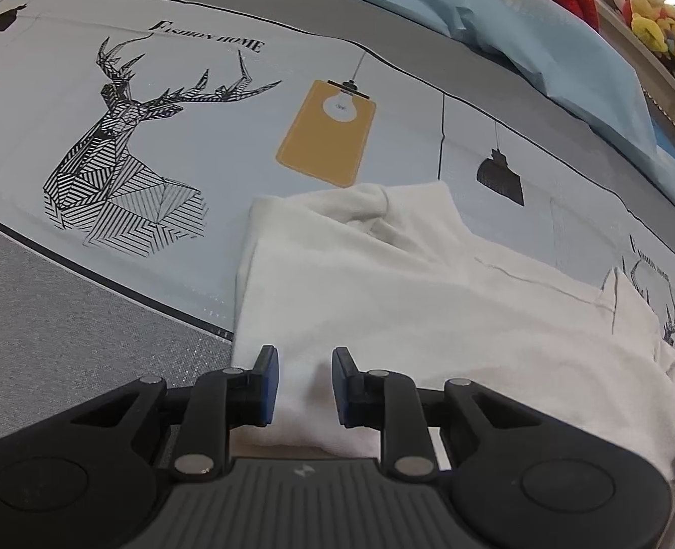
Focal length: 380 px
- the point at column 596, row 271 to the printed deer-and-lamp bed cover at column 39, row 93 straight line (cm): 56.5
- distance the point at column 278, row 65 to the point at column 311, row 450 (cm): 31.3
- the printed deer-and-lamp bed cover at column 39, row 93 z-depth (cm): 22.0
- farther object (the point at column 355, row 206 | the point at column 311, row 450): point at column 355, row 206
